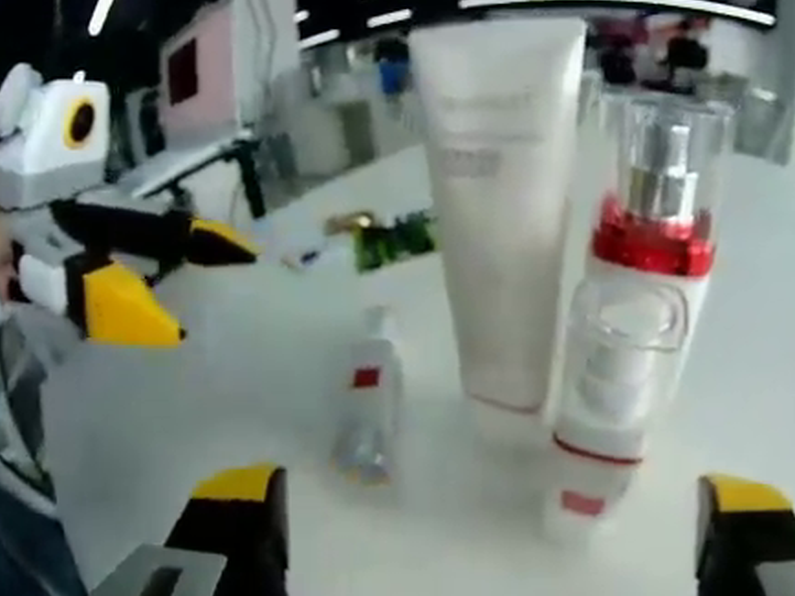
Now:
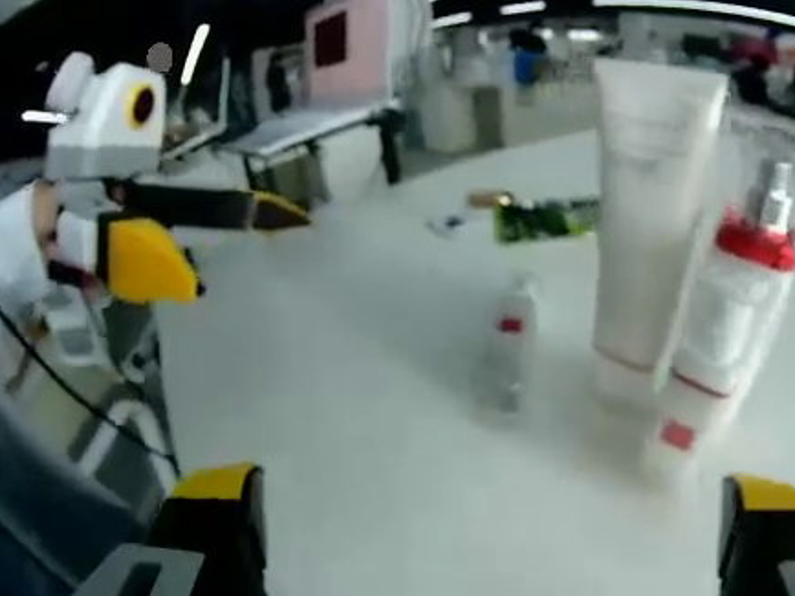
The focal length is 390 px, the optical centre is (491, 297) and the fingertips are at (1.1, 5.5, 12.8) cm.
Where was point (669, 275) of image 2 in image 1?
[537, 298]
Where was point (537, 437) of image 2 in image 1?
[418, 506]
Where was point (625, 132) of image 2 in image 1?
[455, 121]
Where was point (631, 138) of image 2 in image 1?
[462, 127]
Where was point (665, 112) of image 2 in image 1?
[505, 85]
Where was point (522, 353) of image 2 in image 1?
[384, 410]
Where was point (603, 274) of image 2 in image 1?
[454, 304]
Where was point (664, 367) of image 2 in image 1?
[550, 410]
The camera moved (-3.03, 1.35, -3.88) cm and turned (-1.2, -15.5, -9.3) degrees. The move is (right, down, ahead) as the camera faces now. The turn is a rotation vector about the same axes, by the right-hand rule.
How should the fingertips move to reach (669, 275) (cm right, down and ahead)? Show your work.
In image 1: (537, 298)
Lens distortion: small
Without the rotation = (537, 298) rotated by (1.2, 15.5, 9.3) degrees = (650, 307)
Disparity in y = 307 - 275 = 32 px
Pixels from centre = 307 - 297 = 10 px
Depth = (focal length · move down - pixels from centre · move ahead) / disparity = (390 · 1.35 - 10 · (-3.88)) / 32 = (526.5 - (-38.8)) / 32 = 565.3 / 32 = 17.7 cm
Right of the camera ≈ 8.7 cm
Down from the camera ≈ -1.0 cm
Offset = (right, down, depth) - fingertips = (8.7, -1.0, 17.7) - (1.1, 5.5, 12.8) = (7.6, -6.5, 4.9) cm
Between the fingers? no
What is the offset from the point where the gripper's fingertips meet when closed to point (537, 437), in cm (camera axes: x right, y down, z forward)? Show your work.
In image 1: (418, 506)
Lens distortion: too large to triangulate
Depth ≈ 20.9 cm
Right of the camera ≈ 2.6 cm
Down from the camera ≈ 7.9 cm
Offset = (right, down, depth) - fingertips = (2.6, 7.9, 20.9) - (1.1, 5.5, 12.8) = (1.5, 2.4, 8.1) cm
Between the fingers? no
